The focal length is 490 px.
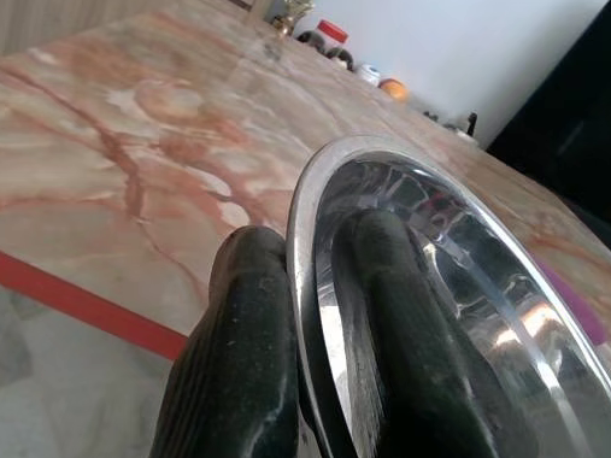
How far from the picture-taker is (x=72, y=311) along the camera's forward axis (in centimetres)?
21.5

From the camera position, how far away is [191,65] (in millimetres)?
525

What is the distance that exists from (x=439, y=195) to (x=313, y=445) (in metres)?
0.12

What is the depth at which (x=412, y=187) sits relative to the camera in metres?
0.17

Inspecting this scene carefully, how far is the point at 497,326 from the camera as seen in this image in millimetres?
188

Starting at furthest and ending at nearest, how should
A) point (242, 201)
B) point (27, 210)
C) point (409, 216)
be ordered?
point (242, 201) → point (27, 210) → point (409, 216)

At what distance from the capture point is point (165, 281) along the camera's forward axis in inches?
9.60

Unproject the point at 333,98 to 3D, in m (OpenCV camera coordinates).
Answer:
(0.042, -0.201, 0.746)

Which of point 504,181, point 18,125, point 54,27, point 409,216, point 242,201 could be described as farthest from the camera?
point 54,27

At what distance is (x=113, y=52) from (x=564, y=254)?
651mm

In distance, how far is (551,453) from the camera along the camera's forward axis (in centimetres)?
16.9

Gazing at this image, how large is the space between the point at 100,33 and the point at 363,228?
46.8 cm

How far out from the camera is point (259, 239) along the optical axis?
0.295ft

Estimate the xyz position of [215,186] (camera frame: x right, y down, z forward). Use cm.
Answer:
(-6.4, -3.1, 34.3)

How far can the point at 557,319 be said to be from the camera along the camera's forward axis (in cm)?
18.2

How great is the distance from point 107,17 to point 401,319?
121.3cm

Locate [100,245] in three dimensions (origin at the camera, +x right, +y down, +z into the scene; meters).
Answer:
(-0.103, 0.008, 0.239)

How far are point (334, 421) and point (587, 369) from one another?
14.6 centimetres

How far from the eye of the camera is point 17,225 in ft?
0.72

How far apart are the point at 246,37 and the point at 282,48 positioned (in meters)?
0.09

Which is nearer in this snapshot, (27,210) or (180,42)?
(27,210)

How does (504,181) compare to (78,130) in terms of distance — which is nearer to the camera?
(78,130)

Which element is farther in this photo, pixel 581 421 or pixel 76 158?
pixel 76 158
